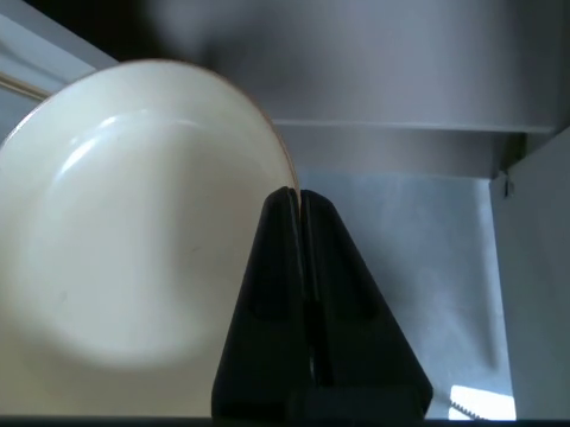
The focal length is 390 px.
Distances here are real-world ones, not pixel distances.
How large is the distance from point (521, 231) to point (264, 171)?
470 mm

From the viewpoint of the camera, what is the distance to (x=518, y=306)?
54.1 cm

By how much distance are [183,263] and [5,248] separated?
8.3 centimetres

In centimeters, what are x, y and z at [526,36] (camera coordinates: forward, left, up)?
(41.3, -25.4, 18.7)

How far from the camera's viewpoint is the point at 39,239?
17.9cm

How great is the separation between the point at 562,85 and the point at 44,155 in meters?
0.461

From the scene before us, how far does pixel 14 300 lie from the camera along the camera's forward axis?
0.170 m

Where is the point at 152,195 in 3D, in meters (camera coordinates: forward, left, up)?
(0.178, 0.062, 0.009)

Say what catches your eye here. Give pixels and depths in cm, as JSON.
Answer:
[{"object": "plate", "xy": [118, 227], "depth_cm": 17.9}]

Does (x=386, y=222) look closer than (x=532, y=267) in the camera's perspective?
No

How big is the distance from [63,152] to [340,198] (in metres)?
0.720

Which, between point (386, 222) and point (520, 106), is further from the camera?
point (386, 222)

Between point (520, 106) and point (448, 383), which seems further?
point (448, 383)

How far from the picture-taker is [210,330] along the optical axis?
0.164 metres

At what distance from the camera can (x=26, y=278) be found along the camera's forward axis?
0.174m

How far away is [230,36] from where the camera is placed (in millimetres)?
523

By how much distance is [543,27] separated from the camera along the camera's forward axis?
16.10 inches

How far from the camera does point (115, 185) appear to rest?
18.1 centimetres
